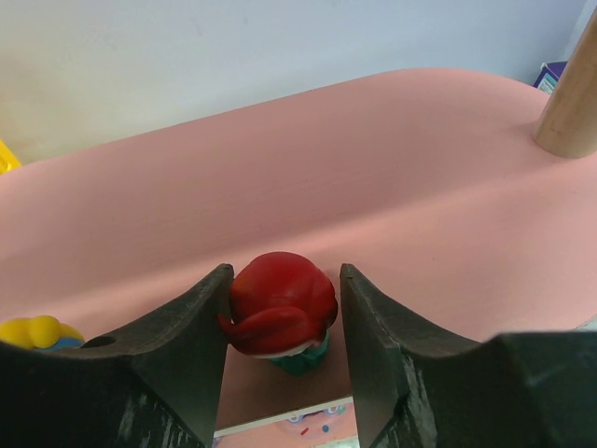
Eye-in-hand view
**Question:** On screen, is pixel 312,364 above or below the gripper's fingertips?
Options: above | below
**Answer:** below

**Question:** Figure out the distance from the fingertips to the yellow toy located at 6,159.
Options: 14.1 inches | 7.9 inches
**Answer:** 14.1 inches

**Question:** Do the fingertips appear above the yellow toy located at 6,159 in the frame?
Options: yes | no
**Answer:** no

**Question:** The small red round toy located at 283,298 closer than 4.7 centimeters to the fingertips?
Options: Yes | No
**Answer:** Yes

